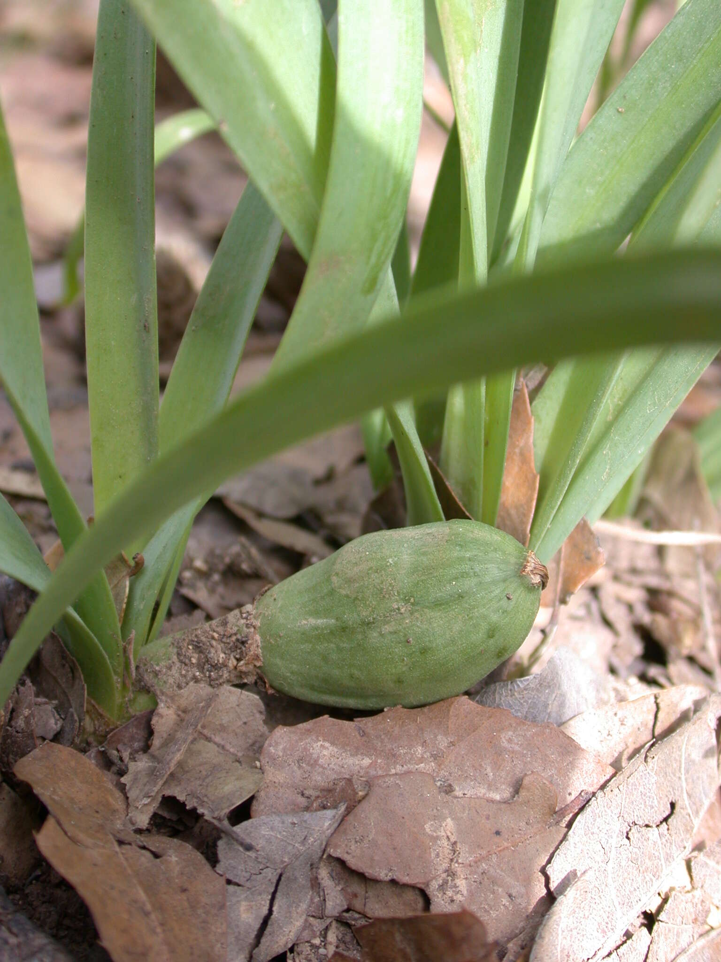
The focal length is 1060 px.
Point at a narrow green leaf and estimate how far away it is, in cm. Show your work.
Location: (207, 375)
Edges: (137, 648), (256, 190)
Size in the image = sqrt((256 - 137)^2 + (648 - 190)^2) = 473 px
Real size: about 10.0 cm
Depth = focal length * real size / size in the image = 1060 * 10.0 / 473 = 22.4 cm
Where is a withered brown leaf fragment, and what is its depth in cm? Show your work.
Location: (417, 748)
Edges: (262, 763), (610, 769)
Size in the image = sqrt((610 - 262)^2 + (769 - 763)^2) = 348 px
Real size: about 6.8 cm
Depth = focal length * real size / size in the image = 1060 * 6.8 / 348 = 20.7 cm
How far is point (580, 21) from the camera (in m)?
0.204
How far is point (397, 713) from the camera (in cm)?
20.9
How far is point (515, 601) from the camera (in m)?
0.199
